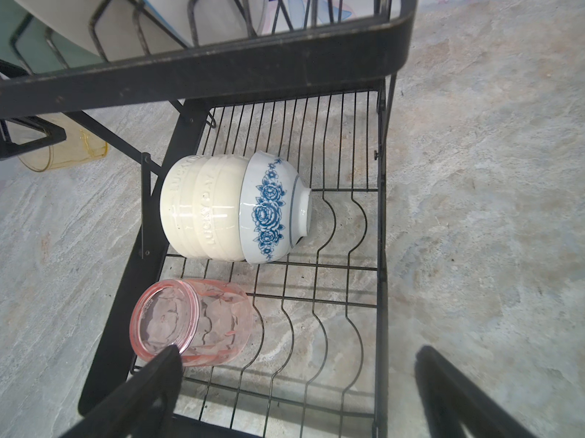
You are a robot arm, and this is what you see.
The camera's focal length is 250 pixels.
Looking through the wrist camera, on which side of the gripper would you not find the pink tumbler: left or right?
1. right
2. left
1. right
After a pan to centre the pink tumbler that goes twice as far as needed, on which side of centre does the pink tumbler end up, left or right?
1. left
2. right
2. right
